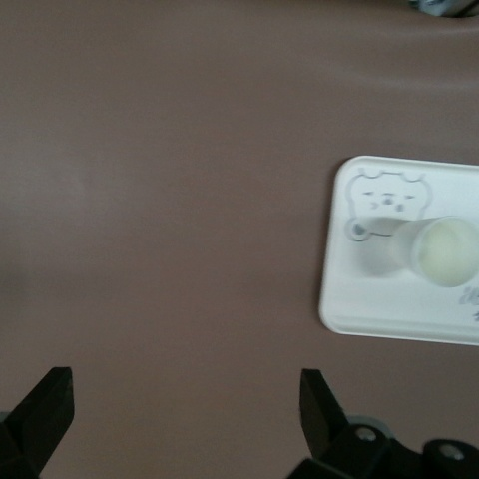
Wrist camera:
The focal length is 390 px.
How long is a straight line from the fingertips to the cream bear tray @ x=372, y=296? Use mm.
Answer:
388
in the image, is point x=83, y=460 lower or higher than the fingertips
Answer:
lower
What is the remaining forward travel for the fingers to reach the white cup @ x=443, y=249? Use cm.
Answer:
29.2
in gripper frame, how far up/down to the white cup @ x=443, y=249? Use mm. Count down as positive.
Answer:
-30
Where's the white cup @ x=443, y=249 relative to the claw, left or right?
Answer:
right
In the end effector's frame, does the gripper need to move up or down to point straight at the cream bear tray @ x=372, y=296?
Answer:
down
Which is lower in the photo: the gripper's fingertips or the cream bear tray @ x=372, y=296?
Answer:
the gripper's fingertips
